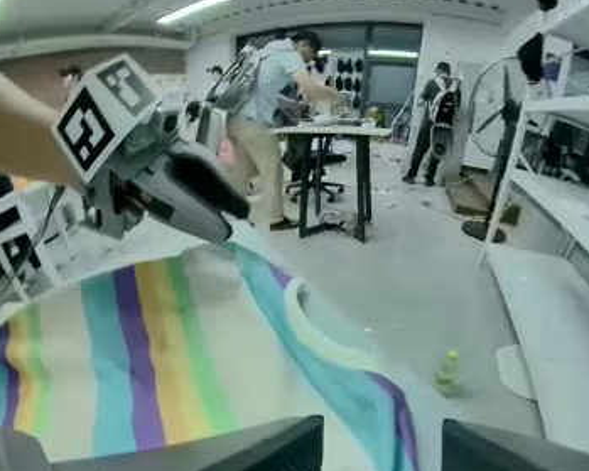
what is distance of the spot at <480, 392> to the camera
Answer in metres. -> 0.63 metres
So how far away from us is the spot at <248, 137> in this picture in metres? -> 1.79 metres
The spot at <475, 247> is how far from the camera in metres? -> 1.61 metres
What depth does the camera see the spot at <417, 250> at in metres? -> 1.63 metres
